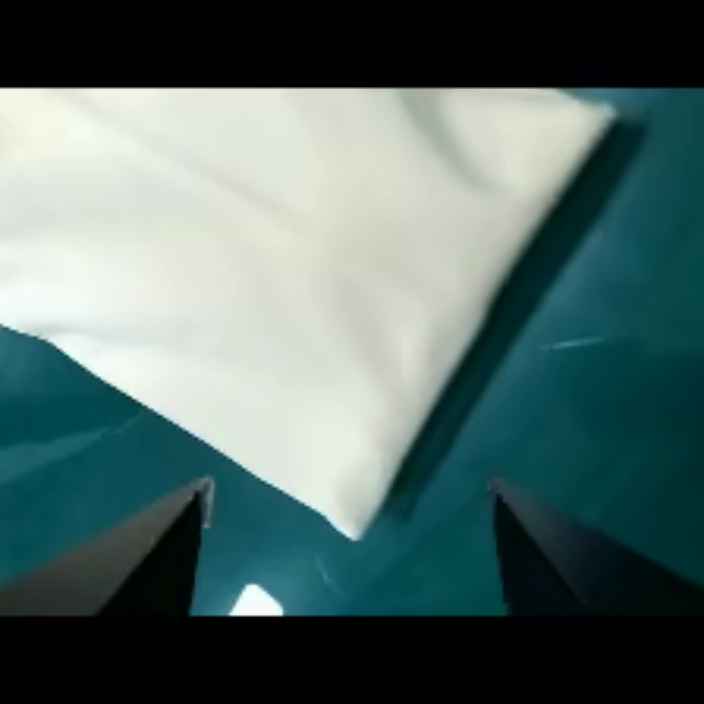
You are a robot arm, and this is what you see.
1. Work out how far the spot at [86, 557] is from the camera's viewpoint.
Looks like 0.125 metres.
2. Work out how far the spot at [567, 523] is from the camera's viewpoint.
Looks like 0.136 metres.
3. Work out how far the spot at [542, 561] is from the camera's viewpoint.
Looks like 0.131 metres.
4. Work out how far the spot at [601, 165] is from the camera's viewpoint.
Looks like 0.219 metres.
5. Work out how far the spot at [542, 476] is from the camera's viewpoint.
Looks like 0.249 metres.
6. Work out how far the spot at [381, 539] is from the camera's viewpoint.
Looks like 0.291 metres.
